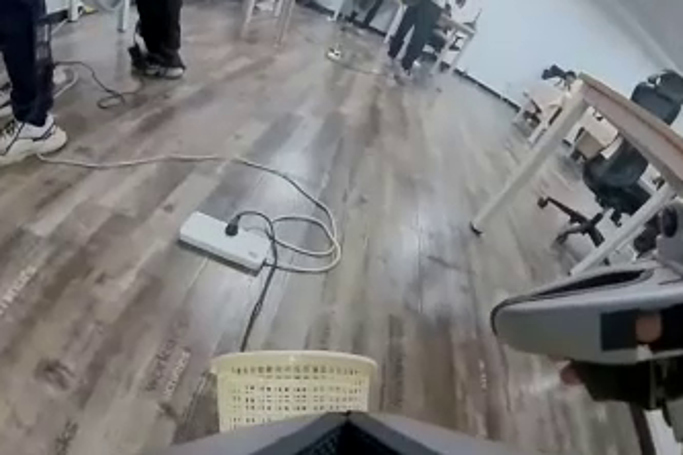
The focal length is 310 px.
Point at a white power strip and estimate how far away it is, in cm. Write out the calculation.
Position in the image: (247, 251)
Endpoints: (182, 224), (269, 257)
Apparent size = √((269 − 182)² + (257 − 224)²) = 93 px
Actual size ≈ 23.6 cm
Depth = focal length × actual size / apparent size = 310 × 23.6 / 93 = 78.7 cm
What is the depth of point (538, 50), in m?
4.06
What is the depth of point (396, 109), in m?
2.00
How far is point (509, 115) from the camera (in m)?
4.23
